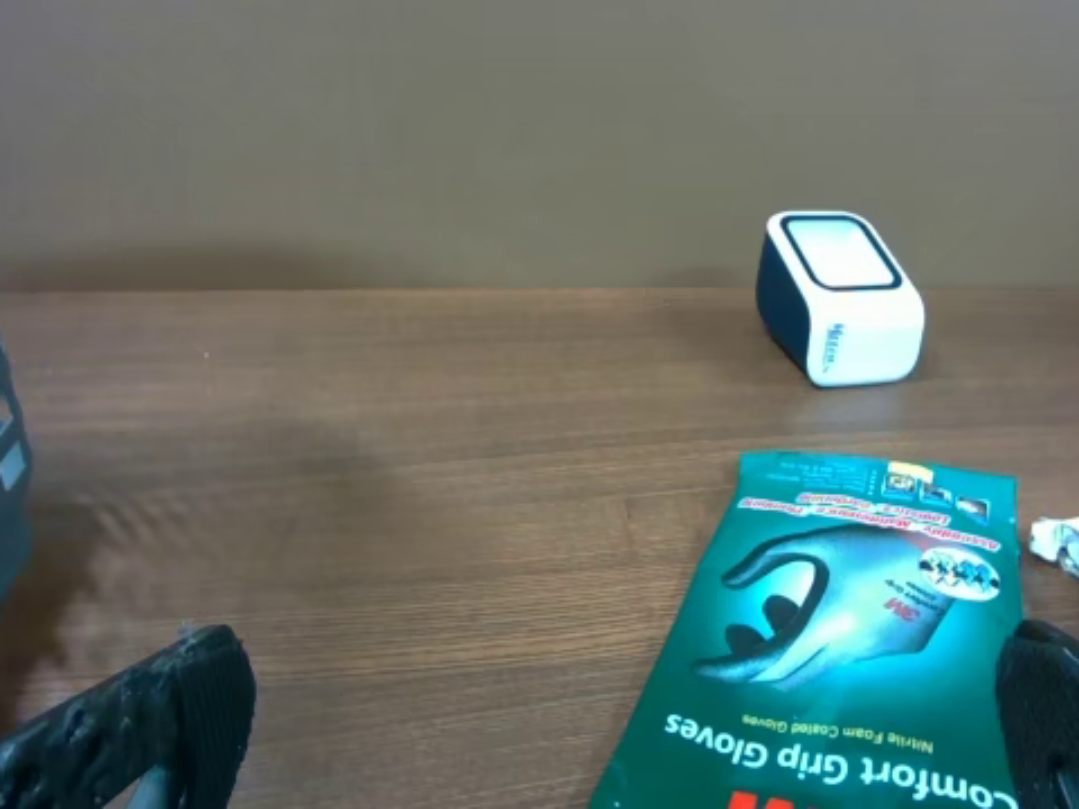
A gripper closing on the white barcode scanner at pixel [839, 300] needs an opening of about 0.12 meters.
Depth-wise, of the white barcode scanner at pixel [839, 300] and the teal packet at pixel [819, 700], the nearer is the teal packet.
